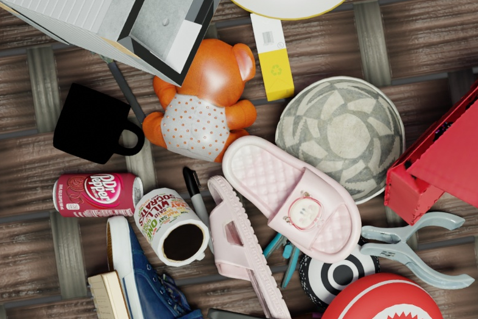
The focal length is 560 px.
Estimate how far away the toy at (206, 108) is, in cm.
80.5
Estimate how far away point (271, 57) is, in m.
0.797
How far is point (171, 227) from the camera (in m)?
0.755
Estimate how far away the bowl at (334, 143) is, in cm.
79.5
